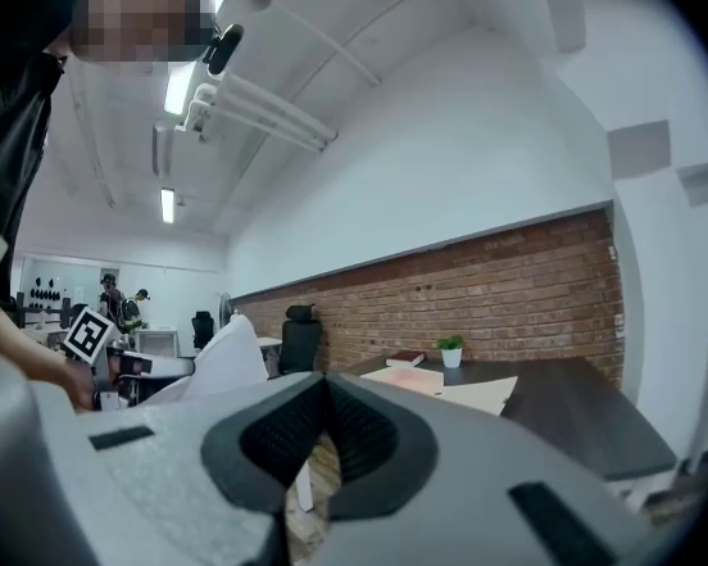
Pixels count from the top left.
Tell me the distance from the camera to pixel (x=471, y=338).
1.01 m
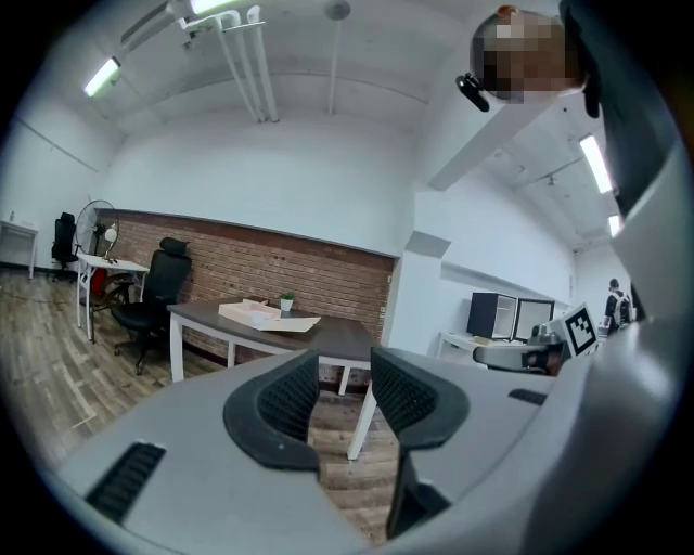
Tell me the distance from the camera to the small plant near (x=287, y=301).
1.33 m
